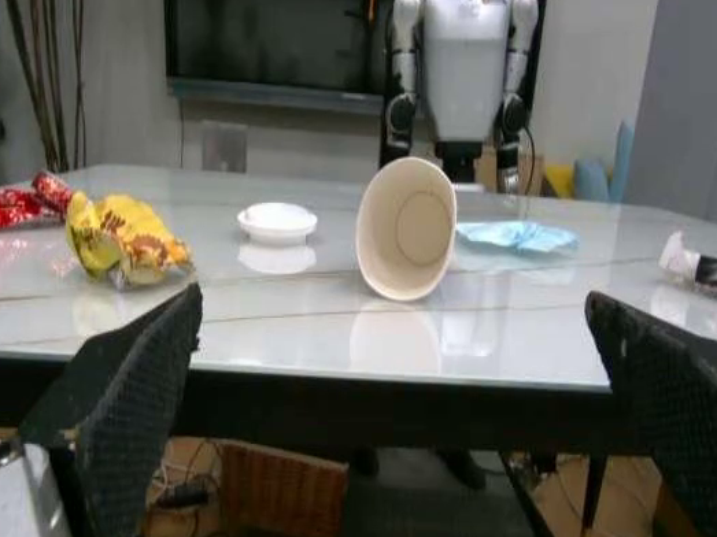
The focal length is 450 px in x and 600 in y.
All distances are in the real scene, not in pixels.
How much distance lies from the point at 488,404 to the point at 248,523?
943 millimetres

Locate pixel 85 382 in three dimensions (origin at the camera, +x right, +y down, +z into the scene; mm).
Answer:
(-49, 15, 77)

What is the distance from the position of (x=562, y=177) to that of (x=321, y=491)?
2.089m

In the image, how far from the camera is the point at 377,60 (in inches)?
92.87

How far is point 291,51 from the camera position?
7.644ft

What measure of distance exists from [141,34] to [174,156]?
1.655 ft

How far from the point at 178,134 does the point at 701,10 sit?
2.375 m

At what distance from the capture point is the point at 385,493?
1236 mm

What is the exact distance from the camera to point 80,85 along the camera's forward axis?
2288 mm

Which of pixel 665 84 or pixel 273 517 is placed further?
pixel 665 84

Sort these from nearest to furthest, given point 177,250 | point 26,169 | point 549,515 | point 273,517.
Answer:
point 177,250 → point 273,517 → point 549,515 → point 26,169

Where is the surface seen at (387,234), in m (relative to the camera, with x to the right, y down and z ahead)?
(0.026, -0.022, 0.393)

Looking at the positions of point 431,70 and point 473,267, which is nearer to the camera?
point 473,267

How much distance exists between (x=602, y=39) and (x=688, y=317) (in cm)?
249.0

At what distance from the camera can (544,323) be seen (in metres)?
0.356

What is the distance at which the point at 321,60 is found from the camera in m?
2.350

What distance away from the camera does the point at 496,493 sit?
127.2cm

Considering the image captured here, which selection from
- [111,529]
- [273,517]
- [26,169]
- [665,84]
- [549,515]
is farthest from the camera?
[26,169]

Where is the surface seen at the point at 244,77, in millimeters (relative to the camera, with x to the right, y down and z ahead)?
(-598, -757, 2341)

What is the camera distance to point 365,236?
0.383 m

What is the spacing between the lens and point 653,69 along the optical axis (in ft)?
5.688

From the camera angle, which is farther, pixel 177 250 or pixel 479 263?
pixel 479 263

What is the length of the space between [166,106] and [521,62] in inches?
79.35
